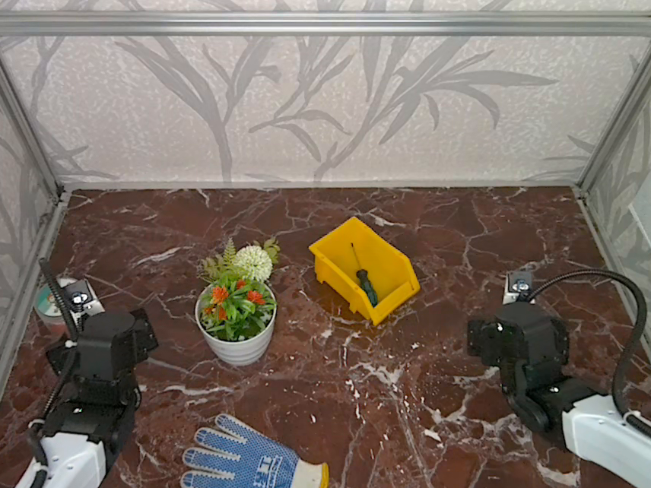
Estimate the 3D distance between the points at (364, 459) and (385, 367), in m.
0.16
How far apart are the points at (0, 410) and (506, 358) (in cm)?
79.1
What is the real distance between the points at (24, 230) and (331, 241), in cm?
64.8
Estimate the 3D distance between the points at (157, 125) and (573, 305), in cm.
88.8
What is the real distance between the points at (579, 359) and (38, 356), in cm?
94.2
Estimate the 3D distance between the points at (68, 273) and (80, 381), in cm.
50.5
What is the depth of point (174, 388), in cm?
94.0
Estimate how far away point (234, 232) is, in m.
1.16
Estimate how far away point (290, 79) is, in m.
1.08
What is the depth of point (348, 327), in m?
1.02
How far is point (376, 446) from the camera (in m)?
0.88
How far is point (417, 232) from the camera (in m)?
1.16
